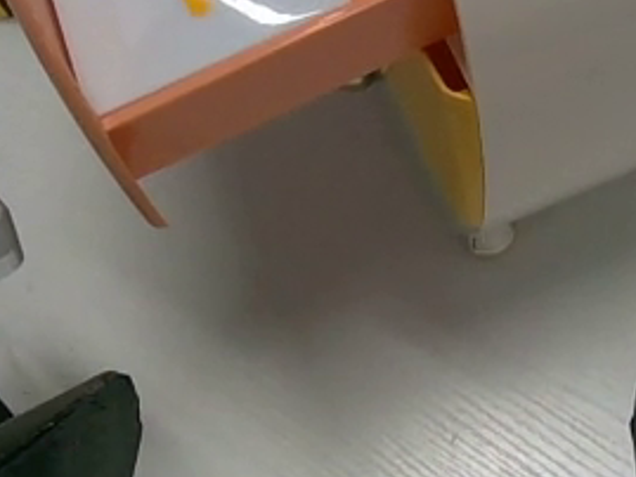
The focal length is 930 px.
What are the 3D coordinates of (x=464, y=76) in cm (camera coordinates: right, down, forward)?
(4.2, -4.6, 26.5)

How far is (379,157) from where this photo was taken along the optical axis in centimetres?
45.6

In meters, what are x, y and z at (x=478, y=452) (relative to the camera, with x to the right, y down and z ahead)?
(0.068, 0.091, 0.383)

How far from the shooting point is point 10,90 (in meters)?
0.520

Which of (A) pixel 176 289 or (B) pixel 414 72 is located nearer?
(B) pixel 414 72

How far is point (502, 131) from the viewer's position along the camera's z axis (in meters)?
0.270

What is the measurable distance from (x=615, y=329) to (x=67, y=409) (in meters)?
0.313

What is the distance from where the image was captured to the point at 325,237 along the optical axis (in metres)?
0.443

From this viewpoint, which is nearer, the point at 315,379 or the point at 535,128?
the point at 535,128

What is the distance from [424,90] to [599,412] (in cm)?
17.6

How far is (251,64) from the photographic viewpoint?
0.793ft

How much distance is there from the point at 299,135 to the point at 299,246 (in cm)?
6.2

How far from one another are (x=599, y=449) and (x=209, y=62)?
0.769 feet

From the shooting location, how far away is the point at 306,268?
0.437 m

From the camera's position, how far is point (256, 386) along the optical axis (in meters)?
0.417

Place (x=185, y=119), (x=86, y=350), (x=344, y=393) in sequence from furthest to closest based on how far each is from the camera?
1. (x=86, y=350)
2. (x=344, y=393)
3. (x=185, y=119)

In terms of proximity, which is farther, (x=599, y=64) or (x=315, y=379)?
(x=315, y=379)

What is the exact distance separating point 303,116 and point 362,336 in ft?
0.405

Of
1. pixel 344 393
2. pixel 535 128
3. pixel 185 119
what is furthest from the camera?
pixel 344 393

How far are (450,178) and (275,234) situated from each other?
149mm

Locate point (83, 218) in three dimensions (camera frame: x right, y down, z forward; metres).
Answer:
(-0.114, -0.009, 0.474)

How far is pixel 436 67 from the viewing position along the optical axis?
0.871 ft

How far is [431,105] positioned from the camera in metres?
0.286
